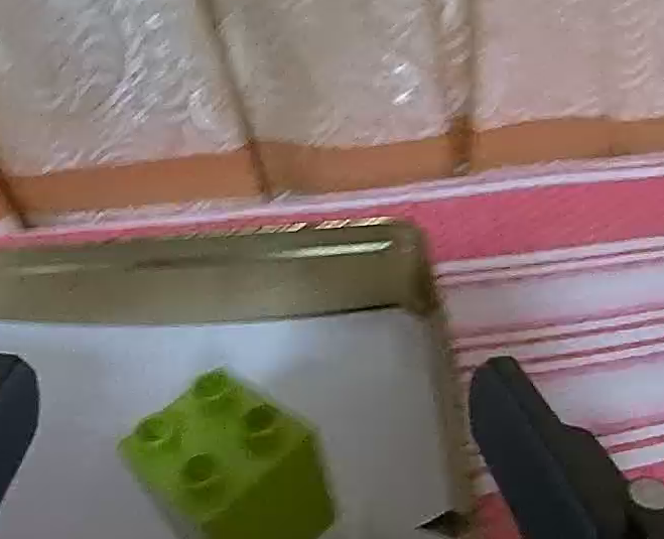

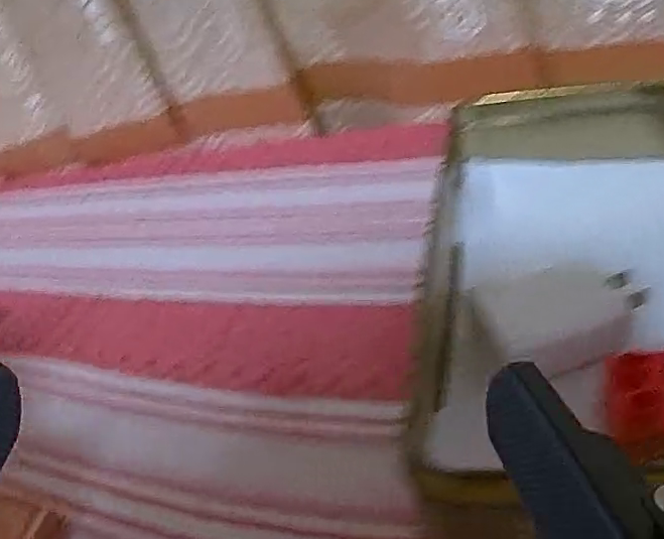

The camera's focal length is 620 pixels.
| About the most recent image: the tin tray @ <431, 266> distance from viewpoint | 0.187 meters |
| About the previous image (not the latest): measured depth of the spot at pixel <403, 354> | 0.225 meters |
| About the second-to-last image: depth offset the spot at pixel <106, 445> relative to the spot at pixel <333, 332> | -0.033 meters |
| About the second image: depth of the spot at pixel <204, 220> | 0.349 meters |
